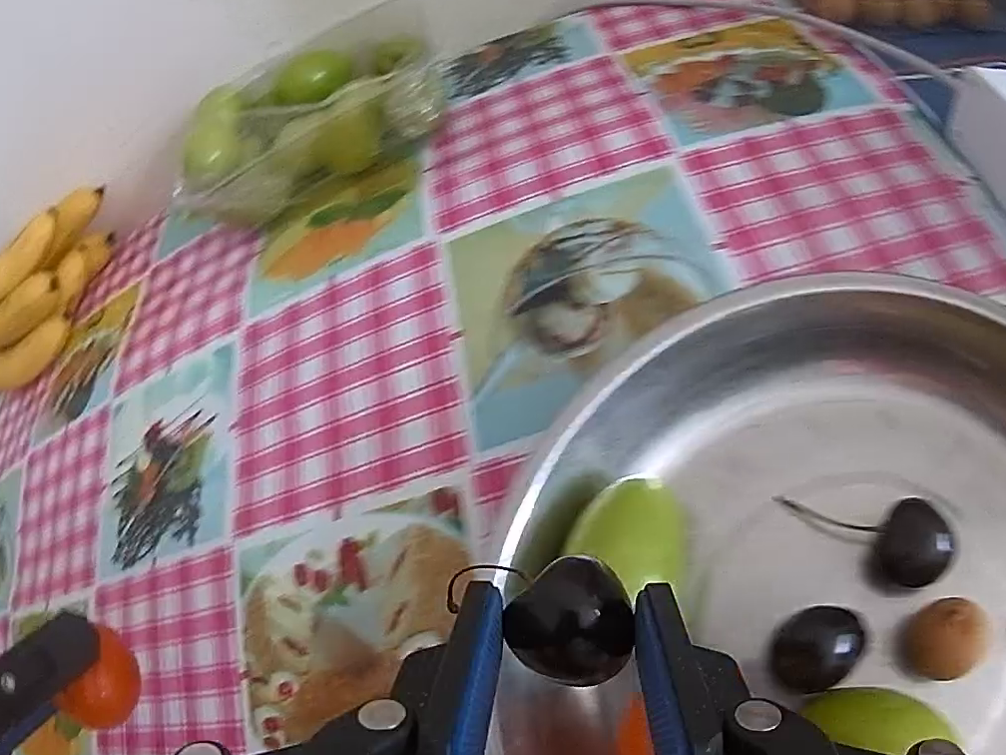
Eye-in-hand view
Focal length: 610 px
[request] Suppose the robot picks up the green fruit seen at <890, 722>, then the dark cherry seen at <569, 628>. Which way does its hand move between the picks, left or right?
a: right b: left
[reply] b
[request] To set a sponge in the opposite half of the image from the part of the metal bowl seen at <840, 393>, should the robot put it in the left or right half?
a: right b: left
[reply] b
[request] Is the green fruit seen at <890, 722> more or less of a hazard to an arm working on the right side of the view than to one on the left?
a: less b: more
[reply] b
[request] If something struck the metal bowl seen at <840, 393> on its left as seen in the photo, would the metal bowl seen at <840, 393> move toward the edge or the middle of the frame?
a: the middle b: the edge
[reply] b
